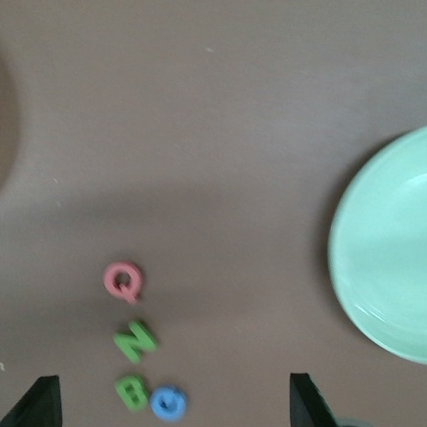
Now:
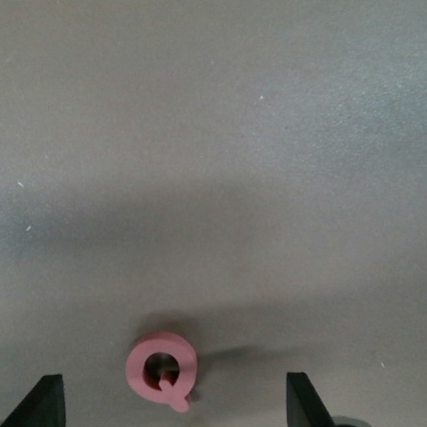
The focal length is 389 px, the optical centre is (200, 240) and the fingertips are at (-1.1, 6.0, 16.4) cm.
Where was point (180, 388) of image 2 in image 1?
[132, 291]
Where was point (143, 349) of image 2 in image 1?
[113, 267]
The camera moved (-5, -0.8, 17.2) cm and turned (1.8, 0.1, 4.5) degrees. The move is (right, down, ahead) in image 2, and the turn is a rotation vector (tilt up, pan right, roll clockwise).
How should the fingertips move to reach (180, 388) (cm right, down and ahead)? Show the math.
Match in image 1: (132, 291)
Lens distortion: small
Corrected for the turn = (132, 291) rotated by (-1.8, -0.1, -4.5) degrees = (136, 309)
Disparity in y = 309 − 388 = -79 px
Pixels from centre = 309 − 240 = 69 px
Depth = (focal length × move down − pixels from centre × move ahead) / disparity = (389 × (-0.8) − 69 × 17.2) / (-79) = (-311.2 − 1186.8) / (-79) = -1498 / (-79) = 19.0 cm
Right of the camera = (x − centre x) × depth / focal length = (180 − 200) × 19.0 / 389 = -1.0 cm
Down from the camera = (y − centre y) × depth / focal length = (388 − 240) × 19.0 / 389 = 7.2 cm
Offset = (right, down, depth) − fingertips = (-1.0, 7.2, 19.0) − (-1.1, 6.0, 16.4) = (0.1, 1.2, 2.6) cm
If I closed now, would that point be between the fingertips? no
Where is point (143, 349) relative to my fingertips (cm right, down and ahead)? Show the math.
Match in image 1: (113, 267)
Lens distortion: small
Corrected for the turn = (113, 267) rotated by (-1.8, -0.1, -4.5) degrees = (115, 286)
Disparity in y = 286 − 349 = -63 px
Pixels from centre = 286 − 240 = 46 px
Depth = (focal length × move down − pixels from centre × move ahead) / disparity = (389 × (-0.8) − 46 × 17.2) / (-63) = (-311.2 − 791.2) / (-63) = -1102.4 / (-63) = 17.5 cm
Right of the camera = (x − centre x) × depth / focal length = (143 − 200) × 17.5 / 389 = -2.6 cm
Down from the camera = (y − centre y) × depth / focal length = (349 − 240) × 17.5 / 389 = 4.9 cm
Offset = (right, down, depth) − fingertips = (-2.6, 4.9, 17.5) − (-1.1, 6.0, 16.4) = (-1.5, -1.1, 1.1) cm
If I closed now, would that point be between the fingertips? maybe
